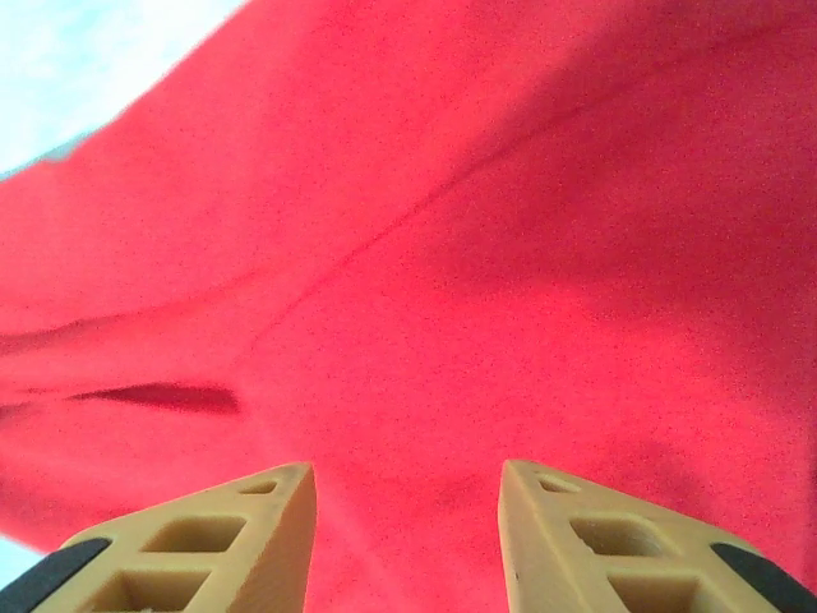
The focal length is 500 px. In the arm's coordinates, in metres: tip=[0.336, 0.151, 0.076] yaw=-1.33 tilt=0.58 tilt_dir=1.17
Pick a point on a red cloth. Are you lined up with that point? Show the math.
Red cloth: pixel (404, 245)
Where the gripper would land: (514, 387)
Error right in the picture ≈ -0.037 m
Error up in the picture ≈ 0.043 m
Picture right, in the arm's axes = (cos(yaw), sin(yaw)) = (cos(-1.33), sin(-1.33)) = (0.238, -0.971)
Picture up, in the arm's axes = (-sin(yaw), cos(yaw)) = (0.971, 0.238)
Move = error right · picture right + error up · picture up = -0.037 · (0.238, -0.971) + 0.043 · (0.971, 0.238) = (0.033, 0.046) m
Goal = tip + move = (0.336, 0.151) + (0.033, 0.046) = (0.369, 0.197) m
Length of the move = √(0.033² + 0.046²) = 0.057 m
Lined up (within 0.02 m)? 0.057 ≥ 0.02, so no
